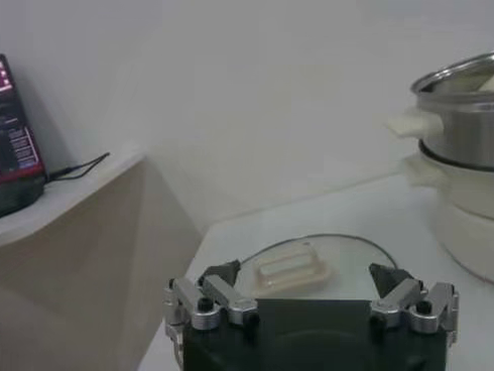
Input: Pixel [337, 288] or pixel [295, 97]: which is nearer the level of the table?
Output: Pixel [337, 288]
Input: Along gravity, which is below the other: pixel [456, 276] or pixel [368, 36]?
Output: Pixel [456, 276]
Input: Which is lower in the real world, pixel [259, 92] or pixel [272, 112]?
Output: Pixel [272, 112]
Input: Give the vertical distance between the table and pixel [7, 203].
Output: About 21.7 centimetres
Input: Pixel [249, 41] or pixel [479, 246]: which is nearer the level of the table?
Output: Pixel [479, 246]
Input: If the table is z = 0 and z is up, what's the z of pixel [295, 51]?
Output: About 29.1 centimetres
